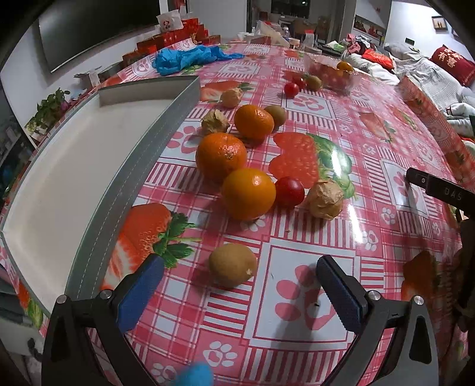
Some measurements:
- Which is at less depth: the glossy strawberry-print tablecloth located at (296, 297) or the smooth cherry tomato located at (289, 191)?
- the glossy strawberry-print tablecloth
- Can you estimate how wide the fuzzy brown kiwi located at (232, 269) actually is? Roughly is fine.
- 3 centimeters
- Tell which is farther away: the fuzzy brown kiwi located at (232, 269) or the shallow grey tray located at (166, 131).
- the shallow grey tray
